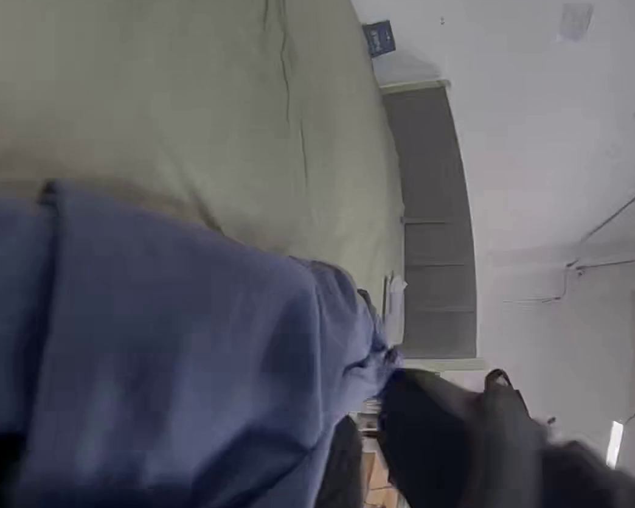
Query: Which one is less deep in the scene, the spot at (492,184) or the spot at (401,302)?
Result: The spot at (401,302).
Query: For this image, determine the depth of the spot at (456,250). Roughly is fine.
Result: Approximately 1.2 m.
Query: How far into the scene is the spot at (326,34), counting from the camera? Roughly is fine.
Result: Approximately 0.5 m.
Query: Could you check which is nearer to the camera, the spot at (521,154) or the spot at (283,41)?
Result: The spot at (283,41).
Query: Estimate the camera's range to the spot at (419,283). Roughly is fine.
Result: Approximately 1.2 m.
